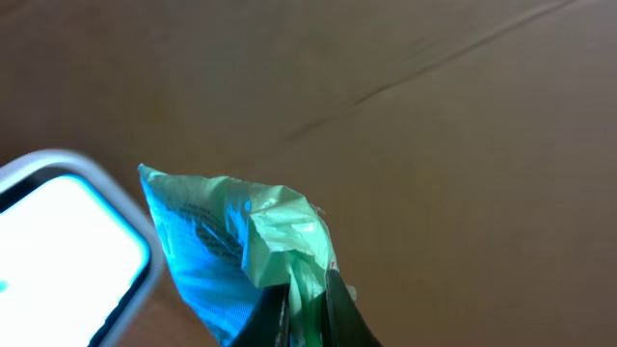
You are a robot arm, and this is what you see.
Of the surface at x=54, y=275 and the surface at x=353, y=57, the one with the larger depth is the surface at x=353, y=57.
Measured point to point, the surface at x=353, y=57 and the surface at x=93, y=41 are 6.3 inches apart.
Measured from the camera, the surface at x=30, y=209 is 5.1 inches away.
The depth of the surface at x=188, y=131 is 8.6 inches.
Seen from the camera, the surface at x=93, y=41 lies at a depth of 7.2 inches.
